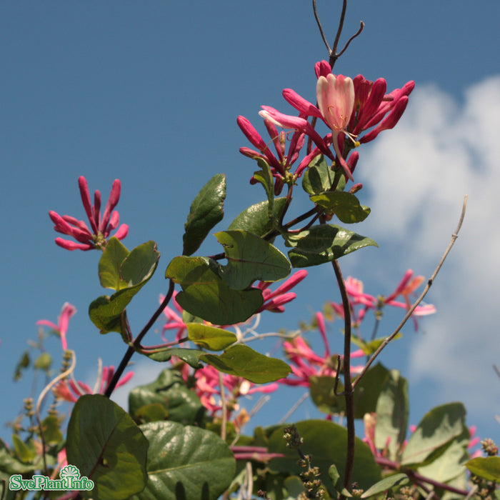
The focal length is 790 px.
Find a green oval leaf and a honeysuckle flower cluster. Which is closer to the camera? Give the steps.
Green oval leaf: at (325, 453), depth ≈ 54.6 cm
Honeysuckle flower cluster: at (335, 113), depth ≈ 42.4 cm
Compare the depths: 42.4 < 54.6
Answer: honeysuckle flower cluster
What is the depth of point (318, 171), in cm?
44.8
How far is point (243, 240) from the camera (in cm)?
41.3
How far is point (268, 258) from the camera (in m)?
0.407
